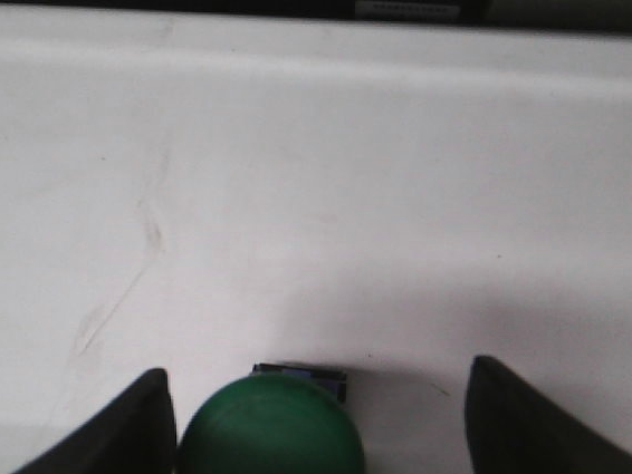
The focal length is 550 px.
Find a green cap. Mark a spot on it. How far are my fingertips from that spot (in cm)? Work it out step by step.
Where the fingertips would meet: at (329, 405), depth ≈ 11.7 cm
Green cap: at (270, 458), depth ≈ 11.1 cm
Ahead = object depth - fingertip depth = 11.1 - 11.7 = -0.6 cm
Right of the fingertips ≈ -1.2 cm
Down from the fingertips ≈ 0.9 cm
Total distance = sqrt(ahead^2 + right^2 + down^2) = sqrt((-0.6)^2 + (-1.2)^2 + 0.9^2) = 1.6 cm
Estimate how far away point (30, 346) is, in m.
0.194
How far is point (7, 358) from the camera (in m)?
0.193
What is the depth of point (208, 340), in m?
0.192
